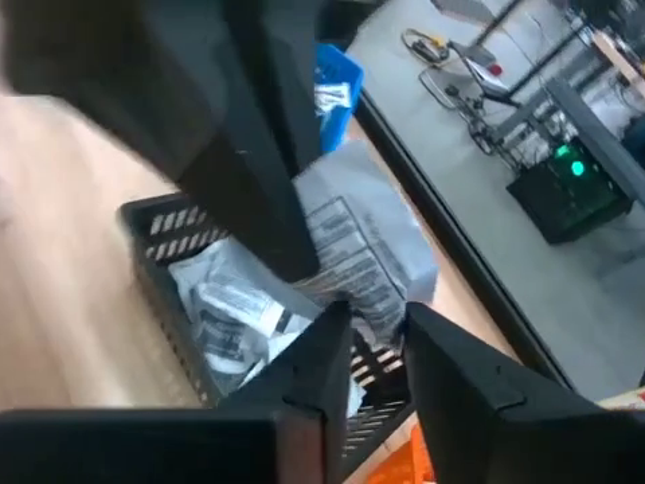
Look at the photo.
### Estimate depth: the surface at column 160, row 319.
~21.6 centimetres

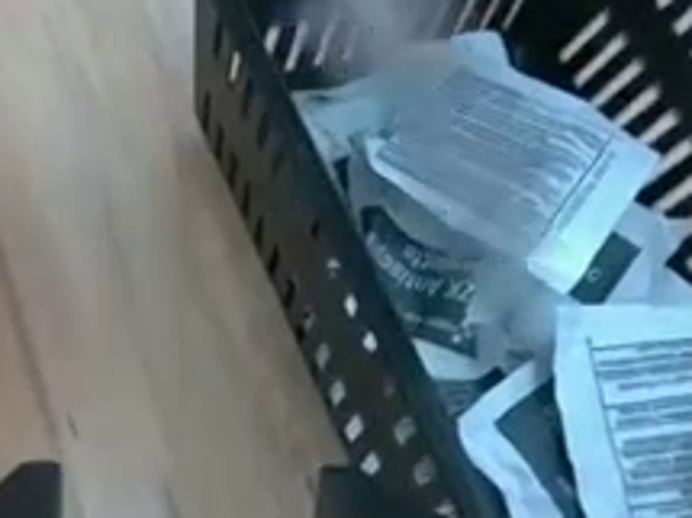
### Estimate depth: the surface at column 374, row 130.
~22.0 centimetres

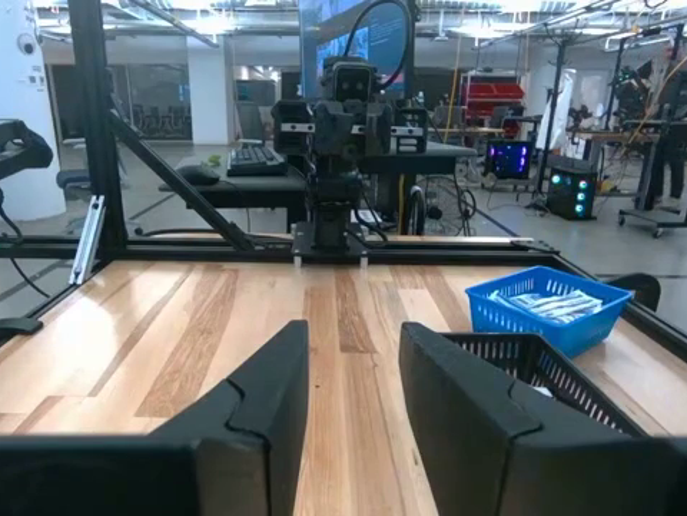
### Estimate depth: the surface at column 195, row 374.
~42.8 centimetres

